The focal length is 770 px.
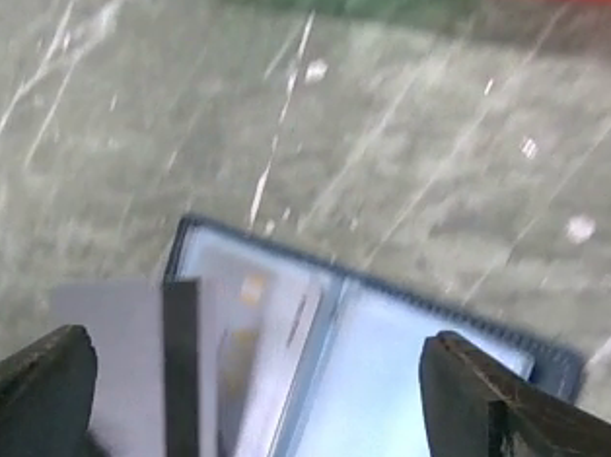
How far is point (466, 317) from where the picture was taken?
0.239 metres

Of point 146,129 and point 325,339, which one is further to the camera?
point 146,129

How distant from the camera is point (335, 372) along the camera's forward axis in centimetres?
25.5

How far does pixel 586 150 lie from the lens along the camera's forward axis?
0.229 metres

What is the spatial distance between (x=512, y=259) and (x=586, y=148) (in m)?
0.039

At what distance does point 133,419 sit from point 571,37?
18.6 cm

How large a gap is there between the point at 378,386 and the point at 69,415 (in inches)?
5.20

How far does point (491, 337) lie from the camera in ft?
0.758

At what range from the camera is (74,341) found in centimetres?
13.9

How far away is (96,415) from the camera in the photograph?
251 mm

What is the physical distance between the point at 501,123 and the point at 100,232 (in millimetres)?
181

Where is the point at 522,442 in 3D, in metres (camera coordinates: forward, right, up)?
(0.087, 0.025, -0.025)

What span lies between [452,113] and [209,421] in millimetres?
132

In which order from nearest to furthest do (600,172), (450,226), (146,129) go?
(600,172) < (450,226) < (146,129)

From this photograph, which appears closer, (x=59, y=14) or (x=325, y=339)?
(x=325, y=339)

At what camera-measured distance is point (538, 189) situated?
23.5 cm

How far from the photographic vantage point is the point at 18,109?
37.7cm

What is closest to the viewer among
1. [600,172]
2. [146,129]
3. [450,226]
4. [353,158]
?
[600,172]

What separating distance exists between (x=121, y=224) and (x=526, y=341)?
0.590 ft

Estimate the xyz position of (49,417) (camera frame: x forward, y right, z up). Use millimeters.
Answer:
(121, -41, -30)

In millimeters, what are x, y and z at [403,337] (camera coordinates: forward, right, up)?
(243, 31, -35)

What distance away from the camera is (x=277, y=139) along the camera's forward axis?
0.951 ft
